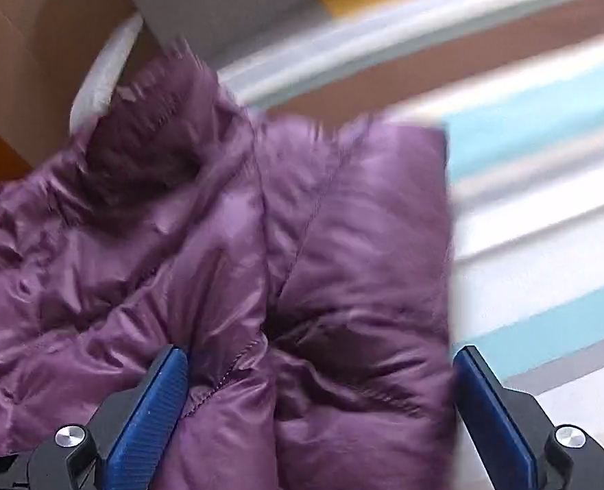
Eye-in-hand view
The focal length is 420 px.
Prompt: The point at <214, 260> — depth? [m] Round it. Answer in a sentence.
Response: The camera sees the point at <214, 260> at a depth of 0.14 m.

Prompt: Who's closer to the camera, the point at <209, 341> or the point at <526, 182>? Answer in a sentence.
Response: Out of the point at <209, 341> and the point at <526, 182>, closest to the camera is the point at <209, 341>.

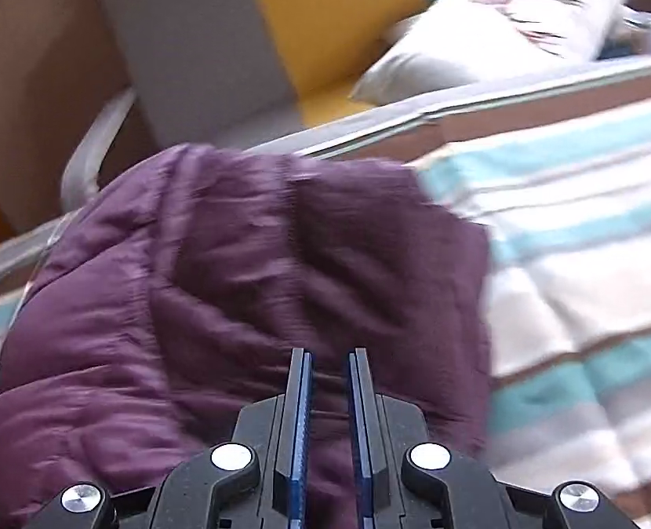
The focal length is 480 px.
Prompt: The point at <164, 86> — depth? [m] Round it. Answer in a sentence.
Response: The camera sees the point at <164, 86> at a depth of 1.06 m.

Prompt: Who's closer to the camera, the point at <17, 35> or the point at <569, 191>? Answer in a sentence.
Response: Out of the point at <17, 35> and the point at <569, 191>, closest to the camera is the point at <569, 191>.

